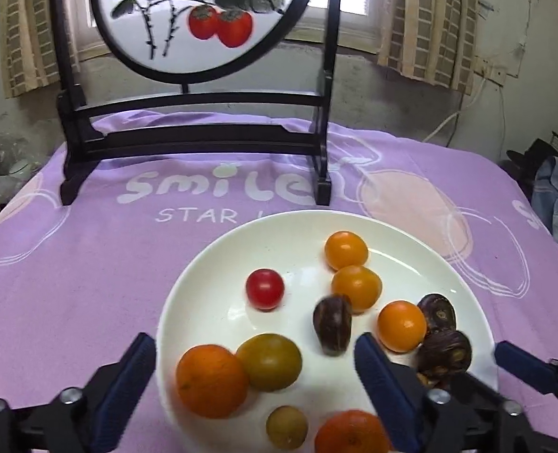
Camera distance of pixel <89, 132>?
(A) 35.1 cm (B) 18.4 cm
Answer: A
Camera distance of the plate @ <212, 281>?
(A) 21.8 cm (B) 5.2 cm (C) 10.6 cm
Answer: A
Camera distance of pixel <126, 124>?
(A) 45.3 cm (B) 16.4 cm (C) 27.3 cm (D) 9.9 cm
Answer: A
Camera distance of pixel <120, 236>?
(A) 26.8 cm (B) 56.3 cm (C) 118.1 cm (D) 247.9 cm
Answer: A
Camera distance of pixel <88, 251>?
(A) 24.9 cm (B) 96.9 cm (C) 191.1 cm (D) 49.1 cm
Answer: A
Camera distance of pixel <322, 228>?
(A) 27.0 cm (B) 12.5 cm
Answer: A
